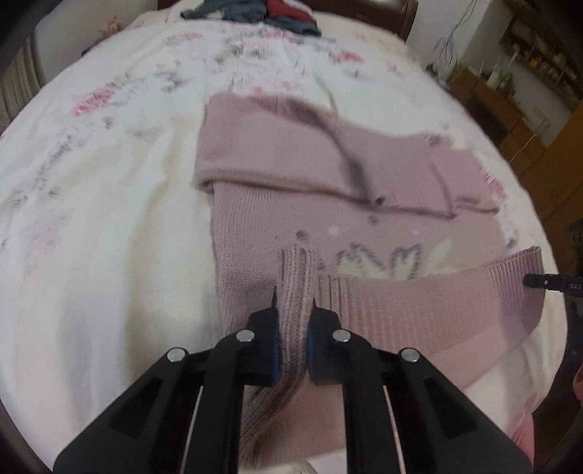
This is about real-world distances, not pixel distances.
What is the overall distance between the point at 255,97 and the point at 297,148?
12.1 centimetres

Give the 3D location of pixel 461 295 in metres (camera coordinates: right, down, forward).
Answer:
(0.178, 0.059, 0.181)

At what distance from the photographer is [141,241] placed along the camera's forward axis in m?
0.147

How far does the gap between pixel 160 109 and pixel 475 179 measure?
56.2cm

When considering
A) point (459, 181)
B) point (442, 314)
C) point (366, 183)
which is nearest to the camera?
point (442, 314)

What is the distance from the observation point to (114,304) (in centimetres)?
11.6

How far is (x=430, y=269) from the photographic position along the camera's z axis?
20.3 centimetres

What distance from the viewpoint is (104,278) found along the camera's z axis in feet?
0.401

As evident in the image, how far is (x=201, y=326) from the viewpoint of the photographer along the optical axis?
133mm

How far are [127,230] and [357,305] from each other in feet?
0.629

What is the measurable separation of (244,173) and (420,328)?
0.703 feet

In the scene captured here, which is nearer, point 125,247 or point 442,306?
point 125,247

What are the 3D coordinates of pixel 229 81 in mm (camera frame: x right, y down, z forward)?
(-110, -271, 303)

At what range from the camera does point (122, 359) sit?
10.0 cm

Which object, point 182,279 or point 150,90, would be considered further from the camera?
point 150,90

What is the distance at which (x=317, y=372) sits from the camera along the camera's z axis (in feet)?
0.221

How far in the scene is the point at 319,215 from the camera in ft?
0.679

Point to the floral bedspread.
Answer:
(91, 204)
